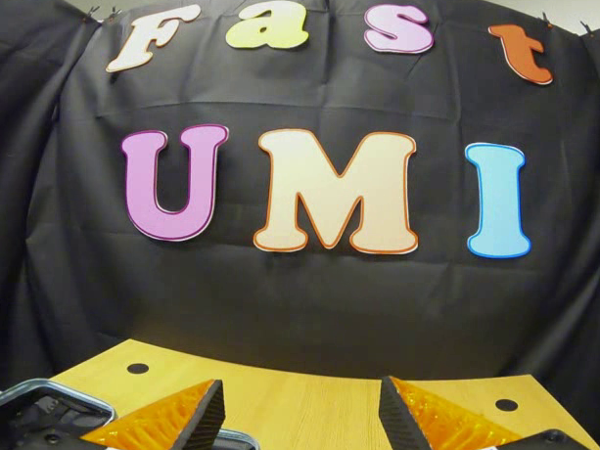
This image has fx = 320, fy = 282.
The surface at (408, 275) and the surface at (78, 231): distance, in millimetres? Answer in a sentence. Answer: The surface at (408, 275) and the surface at (78, 231) are 964 mm apart.
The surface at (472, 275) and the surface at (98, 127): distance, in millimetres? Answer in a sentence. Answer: The surface at (472, 275) and the surface at (98, 127) are 1171 mm apart.
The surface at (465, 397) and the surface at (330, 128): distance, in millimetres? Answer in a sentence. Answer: The surface at (465, 397) and the surface at (330, 128) are 794 mm apart.
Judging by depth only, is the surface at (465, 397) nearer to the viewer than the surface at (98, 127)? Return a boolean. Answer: True
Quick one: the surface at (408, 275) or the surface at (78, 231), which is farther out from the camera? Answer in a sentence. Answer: Of the surface at (78, 231) and the surface at (408, 275), the camera is farther from the surface at (78, 231).
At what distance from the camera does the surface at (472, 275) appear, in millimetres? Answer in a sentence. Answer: Relative to the camera, the surface at (472, 275) sits at a depth of 659 mm.
